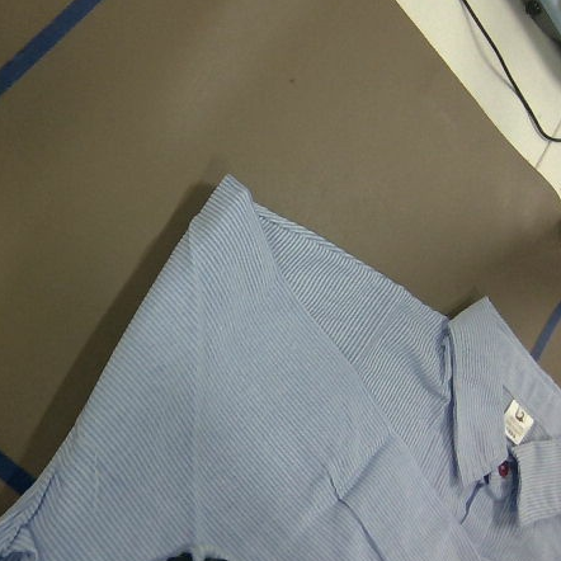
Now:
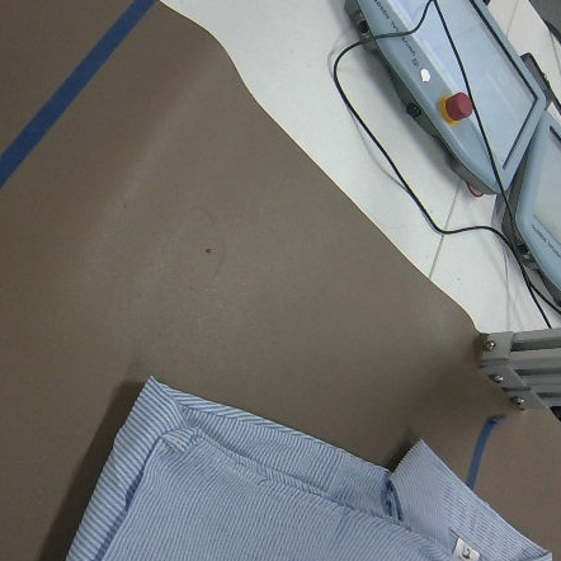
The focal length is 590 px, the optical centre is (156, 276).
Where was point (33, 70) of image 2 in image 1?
out of view
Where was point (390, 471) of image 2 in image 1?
[448, 319]
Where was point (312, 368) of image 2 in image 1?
[382, 208]
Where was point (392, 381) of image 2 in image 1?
[464, 239]
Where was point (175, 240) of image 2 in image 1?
[262, 66]
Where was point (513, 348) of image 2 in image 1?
out of view
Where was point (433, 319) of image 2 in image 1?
[517, 191]
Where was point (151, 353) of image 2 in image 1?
[228, 160]
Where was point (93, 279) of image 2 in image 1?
[182, 85]
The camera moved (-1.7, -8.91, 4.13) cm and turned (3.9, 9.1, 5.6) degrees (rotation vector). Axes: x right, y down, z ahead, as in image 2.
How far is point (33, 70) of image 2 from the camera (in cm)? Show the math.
Same point in image 1: out of view, so can't triangulate
Depth ≈ 31.9 cm
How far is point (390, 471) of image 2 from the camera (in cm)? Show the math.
Same point in image 1: (448, 319)
Lens distortion: small
With the camera's turn undone = (448, 319) rotated by (-3.9, -9.1, -5.6) degrees = (345, 333)
Disparity in y = 333 − 471 = -138 px
Pixels from centre = 333 − 276 = 57 px
Depth = (focal length × move down − pixels from centre × move ahead) / disparity = (590 × (-8.91) − 57 × 4.13) / (-138) = (-5256.9 − 235.41) / (-138) = -5492.31 / (-138) = 39.8 cm
